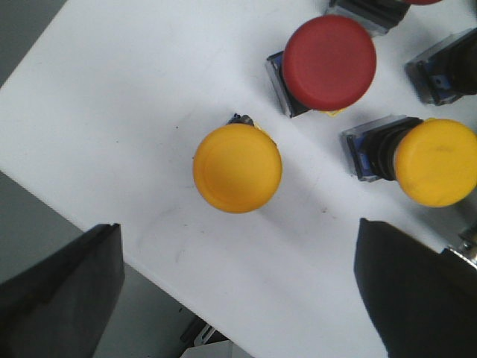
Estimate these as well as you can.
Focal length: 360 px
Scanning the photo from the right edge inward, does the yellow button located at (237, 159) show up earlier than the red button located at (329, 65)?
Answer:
no
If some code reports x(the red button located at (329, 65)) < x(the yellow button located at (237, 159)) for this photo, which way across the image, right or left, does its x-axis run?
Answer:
left
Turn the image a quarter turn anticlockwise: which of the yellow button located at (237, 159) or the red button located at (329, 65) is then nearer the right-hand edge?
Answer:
the yellow button
